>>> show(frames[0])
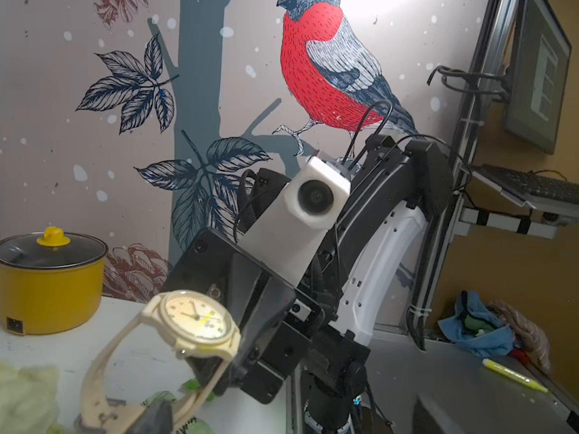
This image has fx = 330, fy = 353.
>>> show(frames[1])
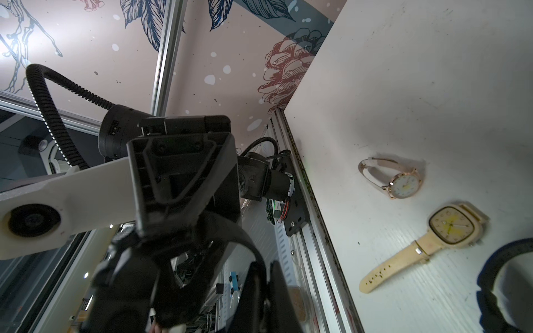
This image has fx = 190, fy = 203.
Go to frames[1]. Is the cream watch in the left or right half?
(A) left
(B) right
(B) right
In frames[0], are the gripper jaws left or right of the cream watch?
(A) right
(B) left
(A) right
